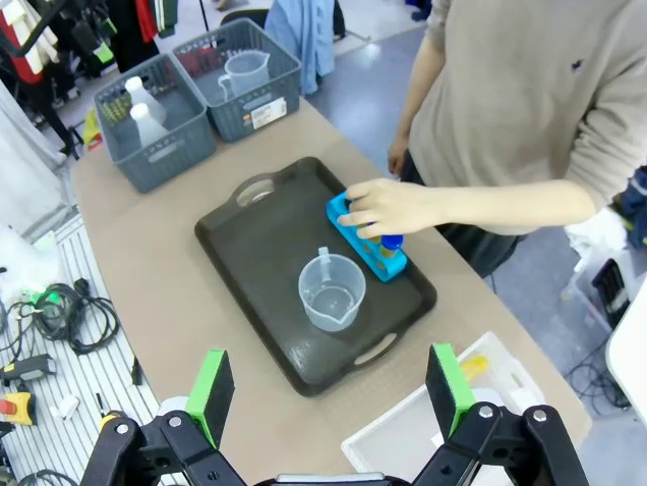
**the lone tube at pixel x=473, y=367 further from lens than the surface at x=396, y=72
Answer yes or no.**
no

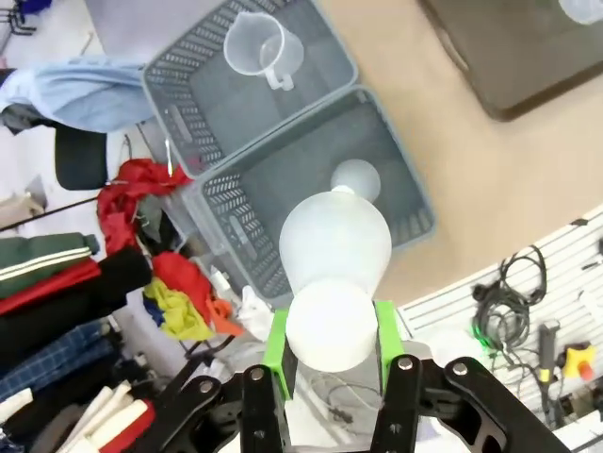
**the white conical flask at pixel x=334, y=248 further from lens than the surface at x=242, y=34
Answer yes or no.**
no

